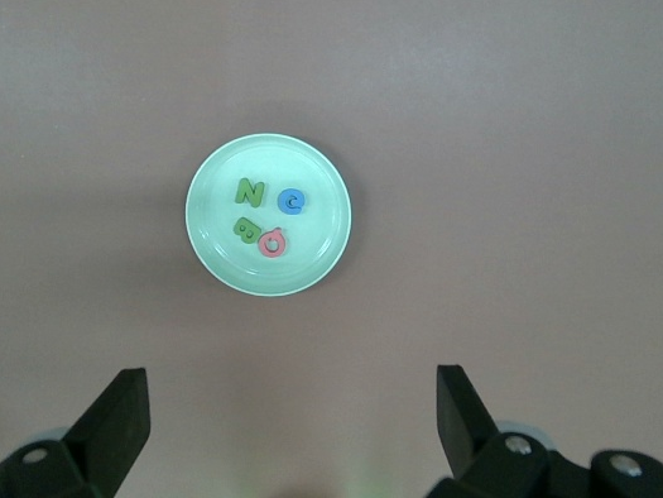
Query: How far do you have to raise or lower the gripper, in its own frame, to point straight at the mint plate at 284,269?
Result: Down 8.3cm
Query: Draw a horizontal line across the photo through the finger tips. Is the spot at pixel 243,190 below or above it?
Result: Above
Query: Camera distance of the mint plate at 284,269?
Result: Around 61.1cm
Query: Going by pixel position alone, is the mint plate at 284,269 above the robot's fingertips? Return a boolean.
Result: True
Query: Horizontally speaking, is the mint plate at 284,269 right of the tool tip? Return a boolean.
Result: False
